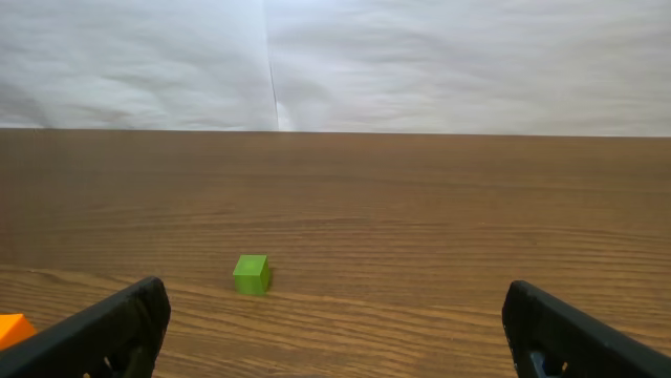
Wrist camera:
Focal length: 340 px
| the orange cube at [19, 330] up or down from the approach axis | down |
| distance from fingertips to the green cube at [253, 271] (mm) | 240 |
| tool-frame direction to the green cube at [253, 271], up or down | down |
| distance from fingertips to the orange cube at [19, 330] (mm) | 253 |
